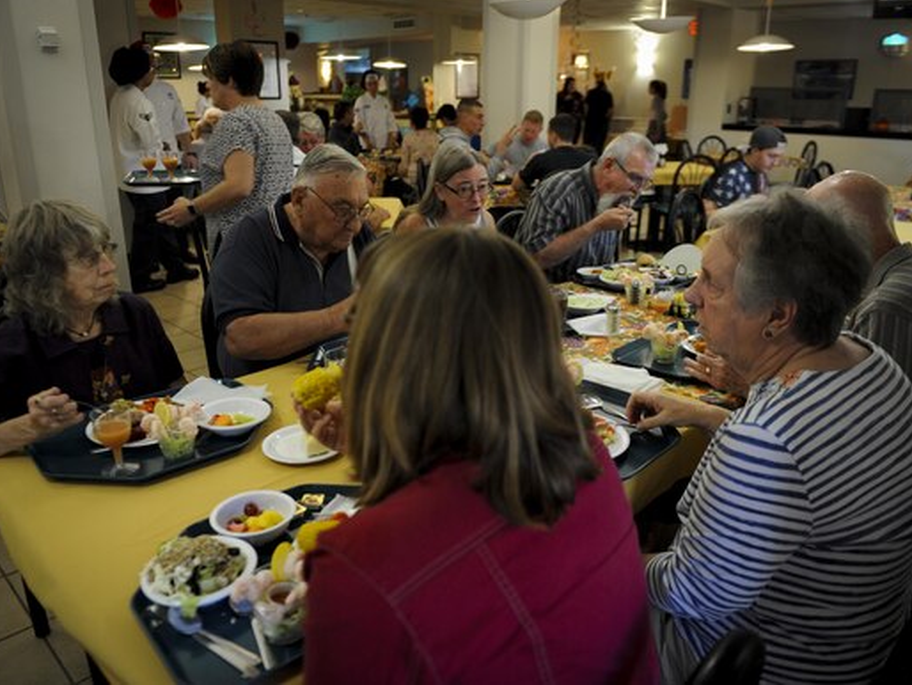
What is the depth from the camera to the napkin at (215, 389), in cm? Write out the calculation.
Edges: (172, 396), (268, 395)
Actual size across the view ≈ 23.4 cm
Size in the image = √((268 − 172)² + (396 − 395)²) = 96 px
Focal length ≈ 710 px
Depth = focal length × actual size / size in the image = 710 × 23.4 / 96 = 173.1 cm
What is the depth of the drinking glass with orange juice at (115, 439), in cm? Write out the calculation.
Edges: (113, 407), (118, 473)
Actual size across the view ≈ 13.0 cm
Size in the image = √((118 − 113)² + (473 − 407)²) = 66 px
Depth = focal length × actual size / size in the image = 710 × 13.0 / 66 = 139.8 cm
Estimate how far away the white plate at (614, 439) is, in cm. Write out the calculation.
Edges: (594, 414), (619, 458)
Actual size across the view ≈ 10.6 cm
Size in the image = √((619 − 594)² + (458 − 414)²) = 51 px
Depth = focal length × actual size / size in the image = 710 × 10.6 / 51 = 147.6 cm
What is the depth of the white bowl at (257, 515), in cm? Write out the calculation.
Edges: (208, 517), (294, 517)
Actual size across the view ≈ 14.7 cm
Size in the image = 294 − 208 = 86 px
Depth = focal length × actual size / size in the image = 710 × 14.7 / 86 = 121.4 cm
